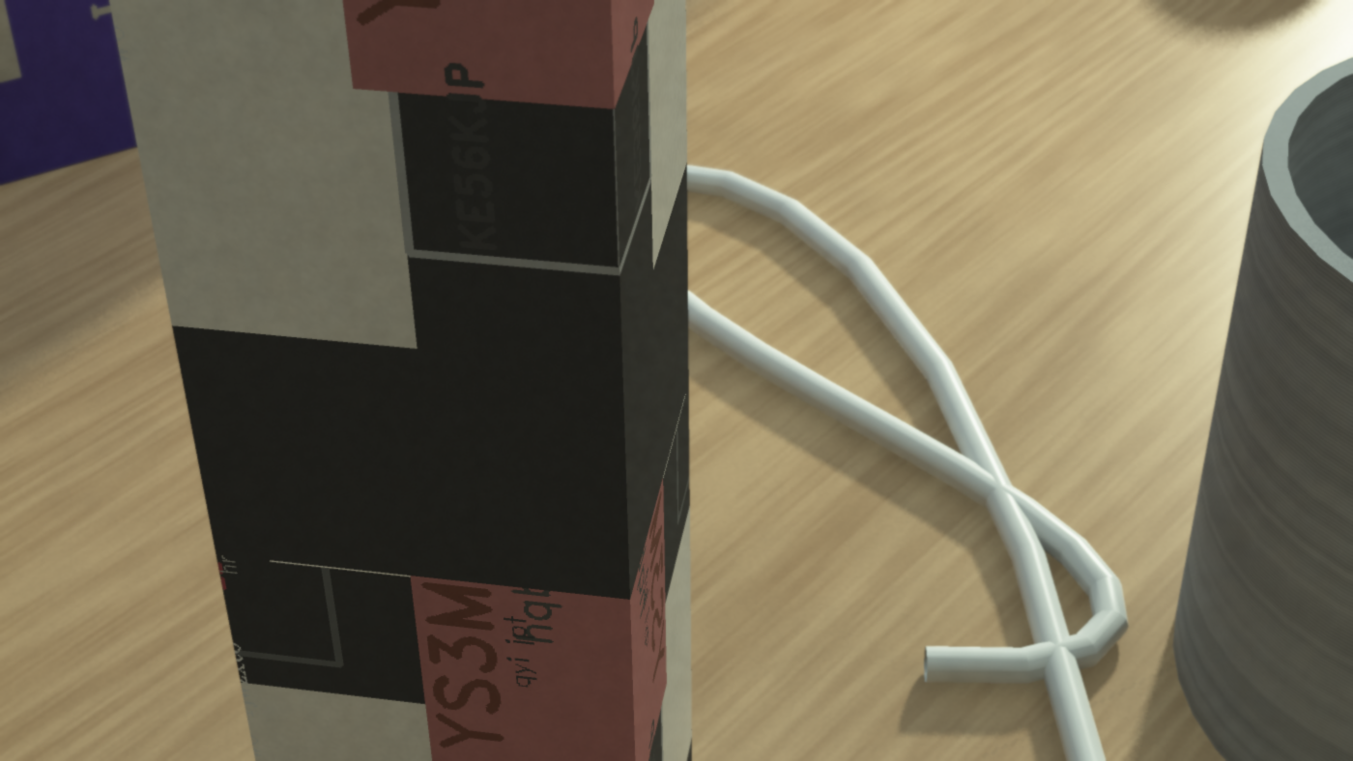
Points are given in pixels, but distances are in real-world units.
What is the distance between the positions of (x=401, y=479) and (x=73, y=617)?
12.1 centimetres

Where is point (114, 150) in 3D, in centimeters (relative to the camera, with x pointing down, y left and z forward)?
(-4.6, 11.1, 41.7)

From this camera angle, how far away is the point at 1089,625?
303 millimetres

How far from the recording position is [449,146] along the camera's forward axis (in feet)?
0.61

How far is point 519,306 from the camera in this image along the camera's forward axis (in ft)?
0.64

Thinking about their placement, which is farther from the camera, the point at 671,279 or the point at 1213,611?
the point at 1213,611

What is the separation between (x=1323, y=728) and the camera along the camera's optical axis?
0.27m

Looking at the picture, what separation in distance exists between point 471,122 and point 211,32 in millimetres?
24

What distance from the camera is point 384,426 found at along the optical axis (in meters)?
0.21

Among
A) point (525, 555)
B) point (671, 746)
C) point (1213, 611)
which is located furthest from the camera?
point (1213, 611)

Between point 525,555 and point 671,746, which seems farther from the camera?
point 671,746

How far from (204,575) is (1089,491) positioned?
138 mm

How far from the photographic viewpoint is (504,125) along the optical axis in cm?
18.4

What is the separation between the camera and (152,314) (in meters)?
0.37

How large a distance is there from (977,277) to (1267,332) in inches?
5.02

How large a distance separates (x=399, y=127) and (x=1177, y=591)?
0.562 feet

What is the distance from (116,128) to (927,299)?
163mm

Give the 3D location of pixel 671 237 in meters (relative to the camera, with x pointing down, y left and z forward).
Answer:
(-0.015, 0.001, 0.221)

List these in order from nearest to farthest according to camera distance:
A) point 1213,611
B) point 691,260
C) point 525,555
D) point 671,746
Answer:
point 525,555 < point 671,746 < point 1213,611 < point 691,260

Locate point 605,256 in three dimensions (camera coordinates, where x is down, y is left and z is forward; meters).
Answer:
(-0.011, 0.006, 0.191)

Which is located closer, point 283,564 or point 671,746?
point 283,564

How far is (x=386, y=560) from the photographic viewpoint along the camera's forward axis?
0.719ft

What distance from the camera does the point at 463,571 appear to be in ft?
0.72
